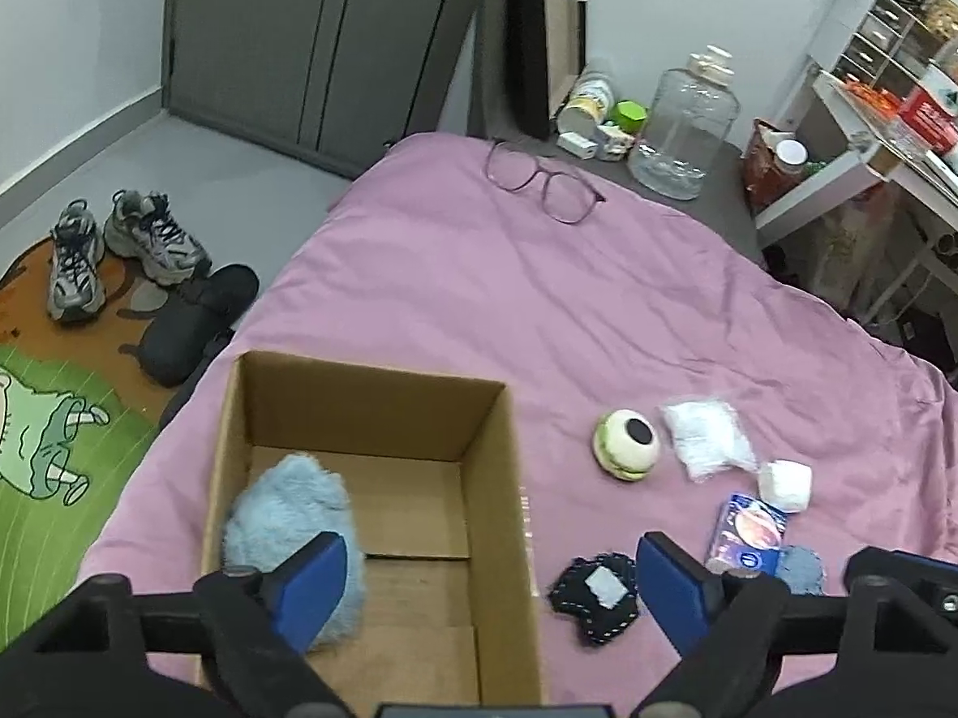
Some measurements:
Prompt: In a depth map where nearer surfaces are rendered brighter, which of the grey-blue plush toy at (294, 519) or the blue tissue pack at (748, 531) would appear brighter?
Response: The grey-blue plush toy

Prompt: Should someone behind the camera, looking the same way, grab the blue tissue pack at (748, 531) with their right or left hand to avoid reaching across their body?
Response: Right

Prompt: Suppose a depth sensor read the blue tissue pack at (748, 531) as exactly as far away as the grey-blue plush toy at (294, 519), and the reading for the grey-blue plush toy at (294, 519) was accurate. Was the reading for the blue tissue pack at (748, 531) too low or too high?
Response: Too low

